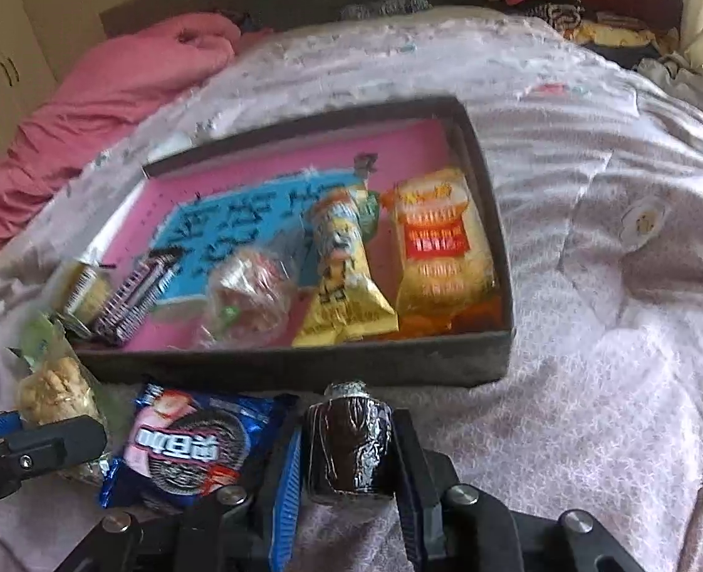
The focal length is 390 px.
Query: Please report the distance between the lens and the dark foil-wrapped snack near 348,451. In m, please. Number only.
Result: 0.096
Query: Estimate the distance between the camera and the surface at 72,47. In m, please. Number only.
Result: 1.711
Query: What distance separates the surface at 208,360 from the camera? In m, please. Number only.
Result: 0.138
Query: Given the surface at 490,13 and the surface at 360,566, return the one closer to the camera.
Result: surface at 360,566
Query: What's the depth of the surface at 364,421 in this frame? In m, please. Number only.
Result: 0.100
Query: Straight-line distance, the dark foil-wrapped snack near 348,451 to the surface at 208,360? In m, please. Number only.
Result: 0.070
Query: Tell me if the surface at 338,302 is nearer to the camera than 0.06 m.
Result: Nope.
